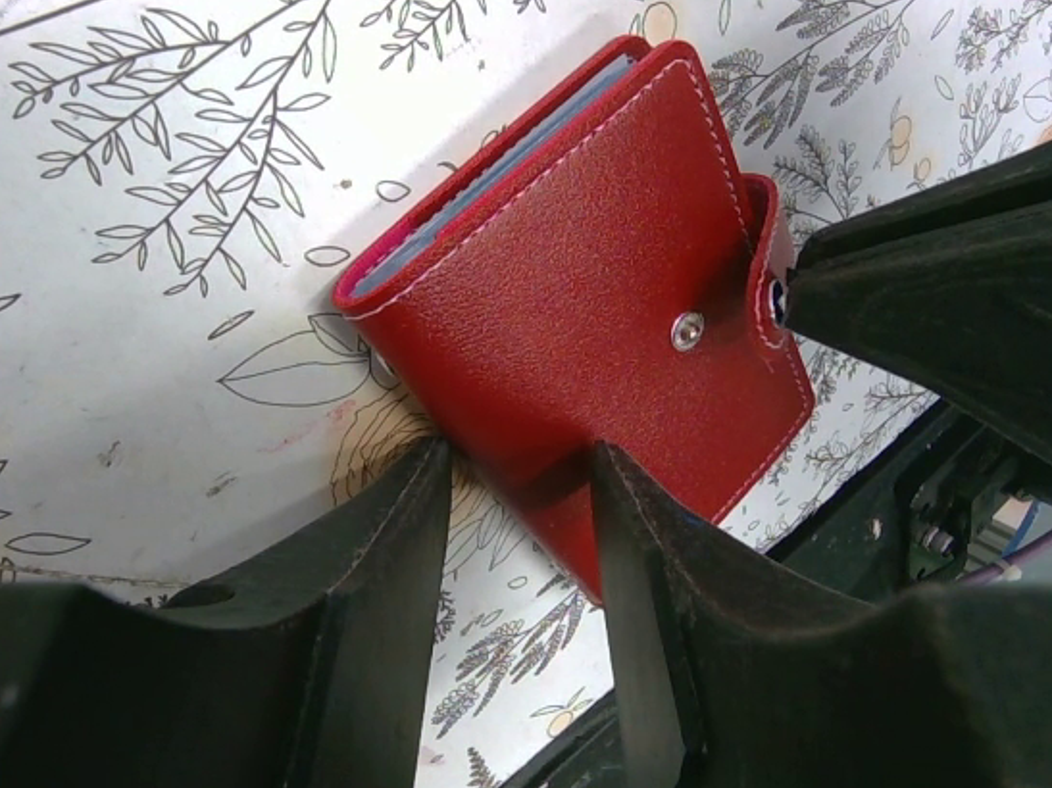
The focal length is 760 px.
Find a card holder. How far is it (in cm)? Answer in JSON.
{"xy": [581, 293], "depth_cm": 13.6}
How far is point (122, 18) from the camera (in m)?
0.097
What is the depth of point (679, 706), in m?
0.069
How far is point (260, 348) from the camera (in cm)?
12.3
